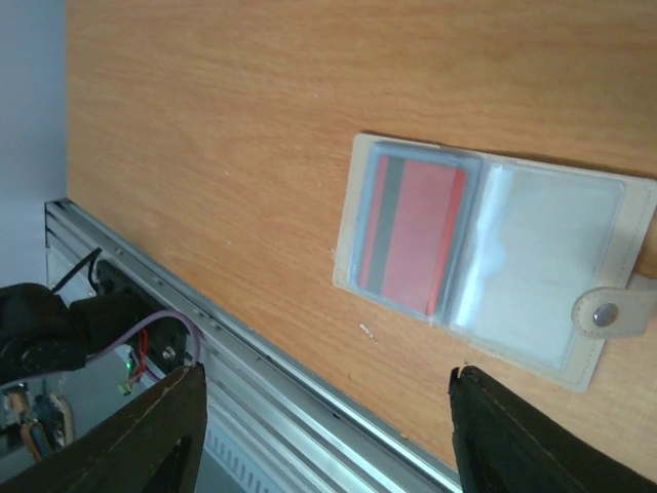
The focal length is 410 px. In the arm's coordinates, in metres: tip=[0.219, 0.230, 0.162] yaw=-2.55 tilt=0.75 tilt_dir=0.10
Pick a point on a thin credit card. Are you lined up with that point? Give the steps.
Thin credit card: pixel (416, 197)
Spot straight below the gripper: (509, 282)
Offset right in the picture ≈ -0.051 m
Offset up in the picture ≈ 0.043 m
Picture right, in the arm's axes = (cos(yaw), sin(yaw)) = (cos(-2.55), sin(-2.55)) = (-0.830, -0.558)
Picture up, in the arm's axes = (-sin(yaw), cos(yaw)) = (0.558, -0.830)
Move = offset right × picture right + offset up × picture up = -0.051 × (-0.830, -0.558) + 0.043 × (0.558, -0.830) = (0.066, -0.007) m
Target = tip + move = (0.219, 0.230) + (0.066, -0.007) = (0.285, 0.223) m
Length of the move = √(0.066² + (-0.007)²) = 0.066 m
Lined up (within 0.02 m)? 0.066 ≥ 0.02, so no
